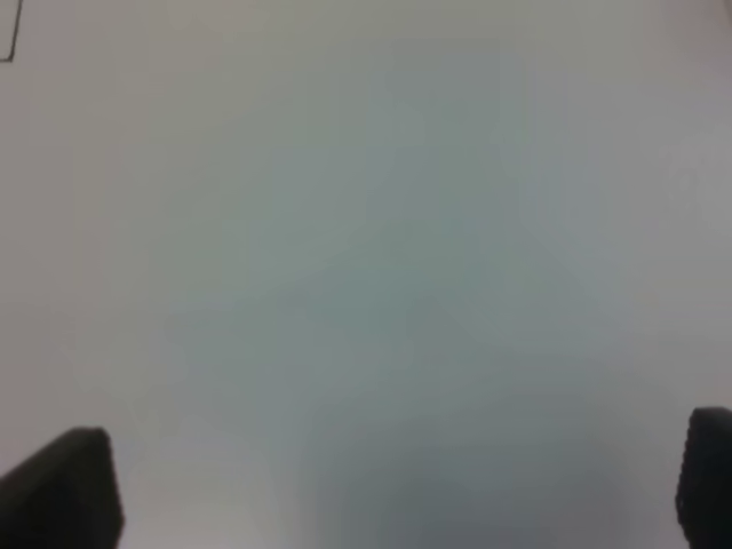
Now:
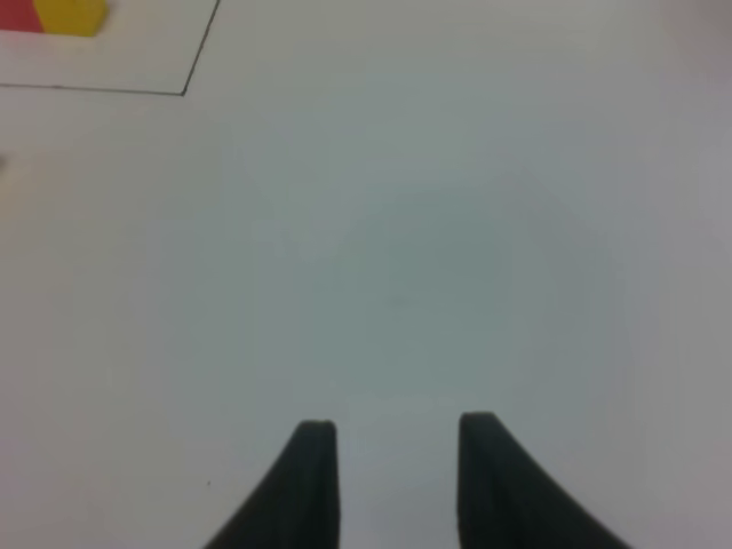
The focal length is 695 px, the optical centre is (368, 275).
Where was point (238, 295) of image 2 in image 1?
[110, 321]
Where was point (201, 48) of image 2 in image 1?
out of view
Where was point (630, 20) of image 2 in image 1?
out of view
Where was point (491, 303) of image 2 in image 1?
[391, 291]
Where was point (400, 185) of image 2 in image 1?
[280, 153]
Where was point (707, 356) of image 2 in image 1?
[612, 322]
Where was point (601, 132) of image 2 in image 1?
[498, 54]
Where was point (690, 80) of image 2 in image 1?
out of view
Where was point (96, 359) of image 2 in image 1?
out of view
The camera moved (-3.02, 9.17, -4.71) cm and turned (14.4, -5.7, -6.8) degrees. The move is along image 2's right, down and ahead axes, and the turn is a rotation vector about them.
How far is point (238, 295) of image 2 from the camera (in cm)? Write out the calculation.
Match in image 1: (110, 321)
Lens distortion: small
Corrected for the turn = (110, 321) rotated by (-14.4, 5.7, 6.8) degrees = (163, 471)
Disparity in y = 471 - 295 = 176 px
Pixels from centre = 471 - 275 = 196 px
Depth = (focal length × move down - pixels from centre × move ahead) / disparity = (695 × 9.17 - 196 × (-4.71)) / 176 = (6373.15 - (-923.16)) / 176 = 7296.31 / 176 = 41.5 cm
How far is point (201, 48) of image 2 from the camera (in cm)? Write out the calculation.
Match in image 1: out of view, so can't triangulate
Depth by eye ≈ 56.3 cm
